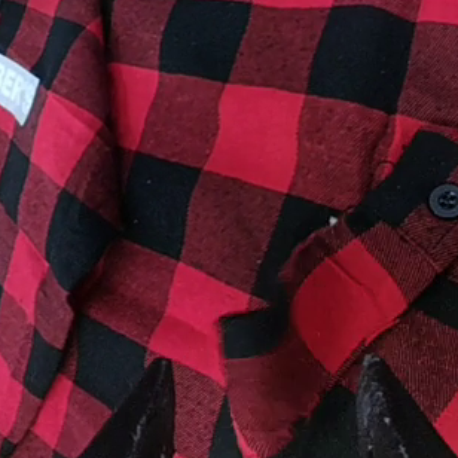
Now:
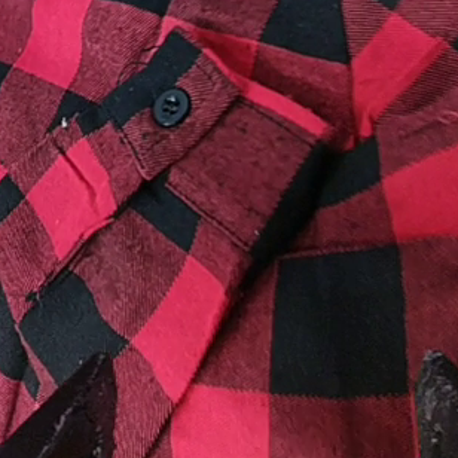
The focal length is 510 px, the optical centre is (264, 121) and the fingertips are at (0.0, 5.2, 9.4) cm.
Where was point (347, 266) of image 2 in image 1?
out of view
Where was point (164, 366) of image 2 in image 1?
out of view
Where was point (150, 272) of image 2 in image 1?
[443, 366]
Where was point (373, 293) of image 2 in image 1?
out of view
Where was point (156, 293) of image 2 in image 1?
[452, 385]
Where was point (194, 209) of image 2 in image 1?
out of view
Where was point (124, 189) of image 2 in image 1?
[415, 286]
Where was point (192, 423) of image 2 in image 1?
out of view
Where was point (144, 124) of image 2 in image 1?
[426, 219]
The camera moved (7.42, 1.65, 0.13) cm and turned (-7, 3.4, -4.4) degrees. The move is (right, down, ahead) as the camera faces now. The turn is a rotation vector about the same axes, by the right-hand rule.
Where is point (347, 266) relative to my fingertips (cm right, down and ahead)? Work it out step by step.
In image 1: out of view, so can't triangulate
Depth ≈ 12.5 cm
Right of the camera ≈ 2.1 cm
Down from the camera ≈ 3.7 cm
Offset = (right, down, depth) − fingertips = (2.1, 3.7, 12.5) − (0.0, 5.2, 9.4) = (2.1, -1.5, 3.1) cm
Between the fingers? no
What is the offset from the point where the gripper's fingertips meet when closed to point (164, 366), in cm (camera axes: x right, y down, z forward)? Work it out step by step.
In image 1: out of view, so can't triangulate
Depth ≈ 13.7 cm
Right of the camera ≈ -3.0 cm
Down from the camera ≈ 7.2 cm
Offset = (right, down, depth) − fingertips = (-3.0, 7.2, 13.7) − (0.0, 5.2, 9.4) = (-3.0, 2.0, 4.3) cm
Between the fingers? no
